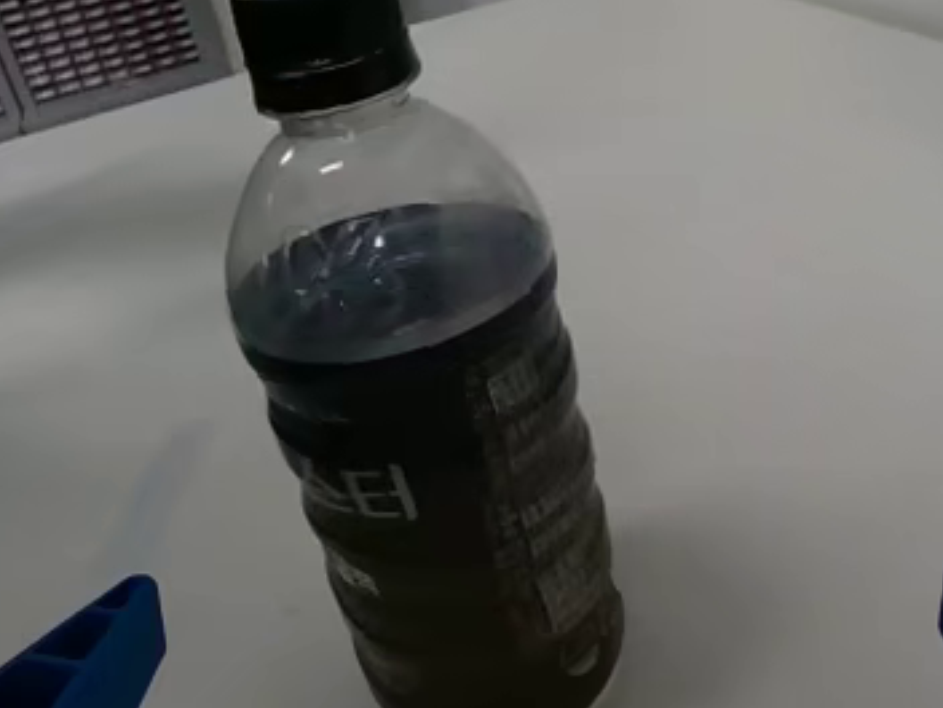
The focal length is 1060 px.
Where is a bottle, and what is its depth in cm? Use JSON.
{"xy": [427, 411], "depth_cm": 20.4}
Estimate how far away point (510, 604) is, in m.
0.233
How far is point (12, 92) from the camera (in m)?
3.093
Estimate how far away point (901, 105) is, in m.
0.568
